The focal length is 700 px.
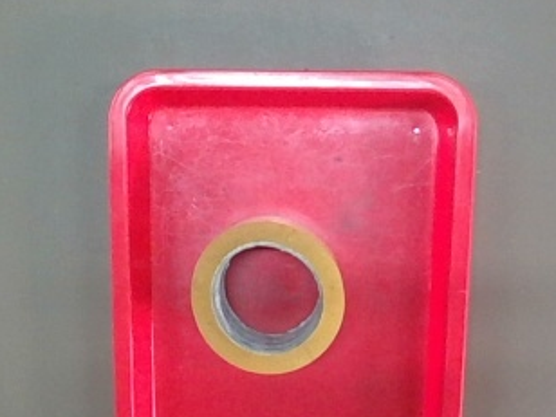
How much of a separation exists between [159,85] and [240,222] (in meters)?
0.118

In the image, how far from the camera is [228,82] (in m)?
0.517

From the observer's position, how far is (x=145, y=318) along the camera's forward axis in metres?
0.545

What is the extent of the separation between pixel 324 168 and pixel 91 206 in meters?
0.184

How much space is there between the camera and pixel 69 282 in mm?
558

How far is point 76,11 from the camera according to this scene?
1.779 feet

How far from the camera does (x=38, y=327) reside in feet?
1.845

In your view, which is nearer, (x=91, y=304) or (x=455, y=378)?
(x=455, y=378)

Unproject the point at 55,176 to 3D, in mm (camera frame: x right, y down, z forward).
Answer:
(-174, -25, 552)

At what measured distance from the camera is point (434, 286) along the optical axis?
53.5cm

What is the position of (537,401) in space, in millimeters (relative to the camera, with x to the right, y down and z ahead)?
(206, 154, 541)

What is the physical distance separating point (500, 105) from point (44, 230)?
36.5 cm

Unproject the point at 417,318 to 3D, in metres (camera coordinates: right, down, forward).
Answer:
(0.110, 0.087, 0.541)

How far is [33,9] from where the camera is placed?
1.784 feet

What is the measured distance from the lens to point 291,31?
1.750ft

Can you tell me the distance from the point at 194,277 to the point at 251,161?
10.3 centimetres

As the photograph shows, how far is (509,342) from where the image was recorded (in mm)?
539

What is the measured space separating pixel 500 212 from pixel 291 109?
0.583 feet

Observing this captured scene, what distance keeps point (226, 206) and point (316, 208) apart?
2.74 inches
